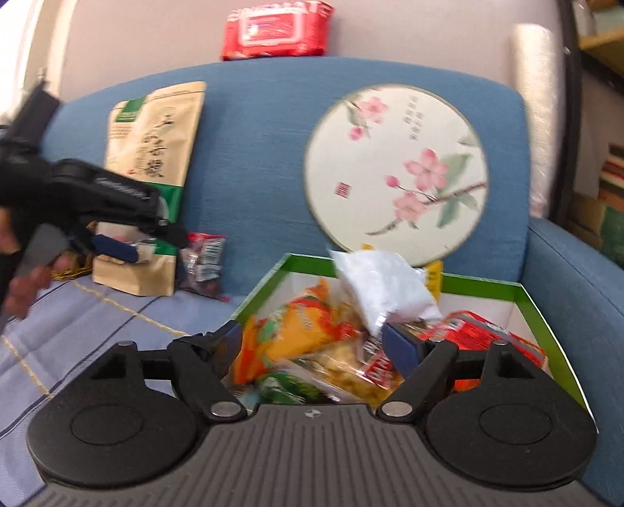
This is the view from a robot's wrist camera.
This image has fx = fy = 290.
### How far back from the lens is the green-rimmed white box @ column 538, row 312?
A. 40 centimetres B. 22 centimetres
B.

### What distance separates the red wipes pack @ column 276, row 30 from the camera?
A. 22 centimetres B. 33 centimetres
B.

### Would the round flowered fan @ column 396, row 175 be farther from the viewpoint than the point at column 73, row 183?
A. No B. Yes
B.

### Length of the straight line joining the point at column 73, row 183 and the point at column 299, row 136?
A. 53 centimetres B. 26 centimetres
B.

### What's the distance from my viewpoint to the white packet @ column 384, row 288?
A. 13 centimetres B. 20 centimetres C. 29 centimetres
B.

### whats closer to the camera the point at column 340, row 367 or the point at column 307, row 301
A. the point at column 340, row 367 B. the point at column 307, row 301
A.

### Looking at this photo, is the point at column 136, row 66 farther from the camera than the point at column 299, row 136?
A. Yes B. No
A.

